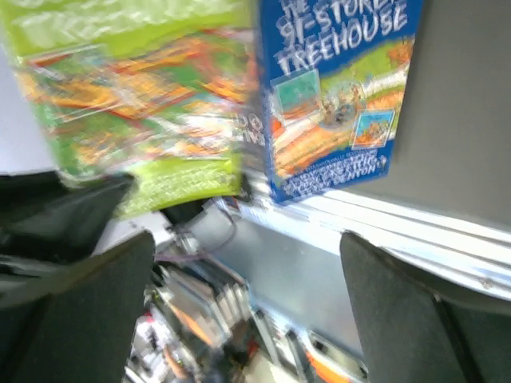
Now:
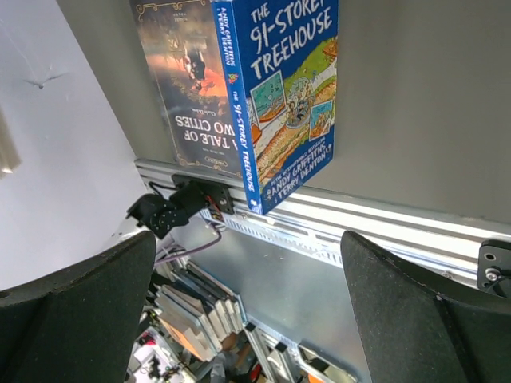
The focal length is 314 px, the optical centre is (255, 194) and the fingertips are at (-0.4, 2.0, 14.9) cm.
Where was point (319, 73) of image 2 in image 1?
[378, 79]
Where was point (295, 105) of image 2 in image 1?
[334, 108]
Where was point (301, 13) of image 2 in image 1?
[356, 10]
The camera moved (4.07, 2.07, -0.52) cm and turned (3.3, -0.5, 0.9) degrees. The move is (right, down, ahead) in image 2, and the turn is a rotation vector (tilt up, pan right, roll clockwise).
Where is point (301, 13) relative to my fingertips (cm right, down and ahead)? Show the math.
Match in image 1: (356, 10)
Lens distortion: small
Without the rotation = (356, 10) rotated by (-3.3, 0.5, -0.9) degrees = (353, 32)
Parallax in x = 353 - 301 = 52 px
Pixels from centre = 353 - 255 = 98 px
Depth = (focal length * move right - pixels from centre * move ahead) / parallax = (314 * 4.07 - 98 * (-0.52)) / 52 = (1277.98 - (-50.96)) / 52 = 1328.94 / 52 = 25.6 cm
Right of the camera ~ 3.8 cm
Down from the camera ~ -14.9 cm
From the fingertips = (right, down, depth) - fingertips = (3.8, -14.9, 25.6) - (-0.4, 2.0, 14.9) = (4.2, -16.9, 10.7) cm
Between the fingers? no
